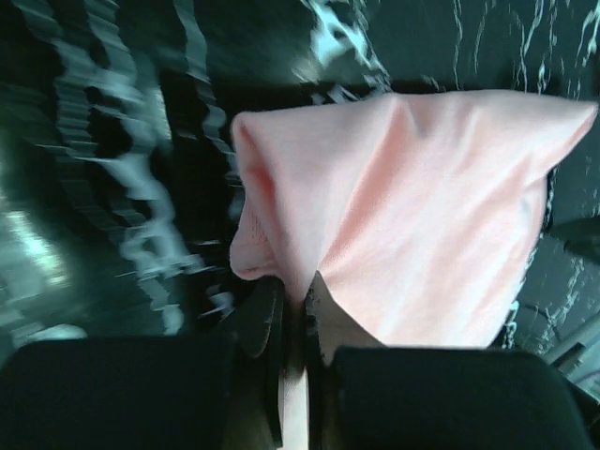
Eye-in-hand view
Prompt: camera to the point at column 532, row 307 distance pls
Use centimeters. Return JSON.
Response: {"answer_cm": 42.9}

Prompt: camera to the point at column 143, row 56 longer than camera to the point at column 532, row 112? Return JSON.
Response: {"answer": false}

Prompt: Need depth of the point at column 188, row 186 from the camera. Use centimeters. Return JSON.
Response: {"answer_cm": 15.4}

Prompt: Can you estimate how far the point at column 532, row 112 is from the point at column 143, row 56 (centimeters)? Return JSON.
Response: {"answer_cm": 21.8}

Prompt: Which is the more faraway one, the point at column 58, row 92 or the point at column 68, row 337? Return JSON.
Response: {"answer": "point at column 68, row 337"}

